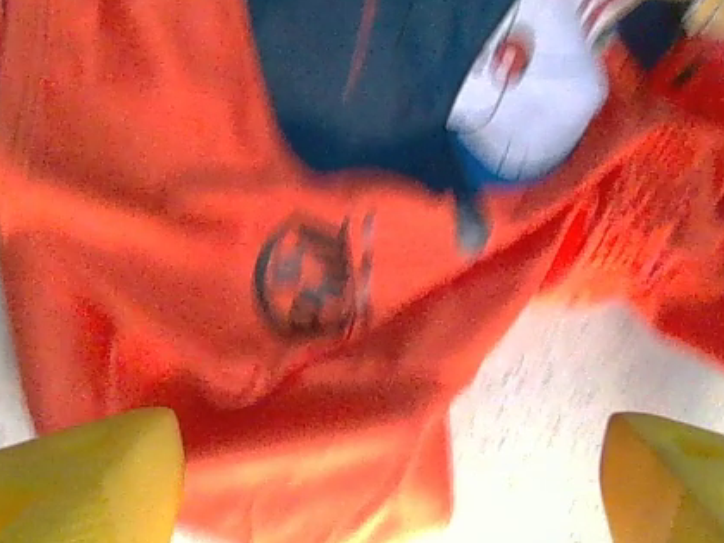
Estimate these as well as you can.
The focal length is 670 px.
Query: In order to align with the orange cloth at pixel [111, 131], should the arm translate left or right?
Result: Hmm, left.
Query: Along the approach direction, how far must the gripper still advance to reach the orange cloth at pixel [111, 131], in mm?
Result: 111 mm.
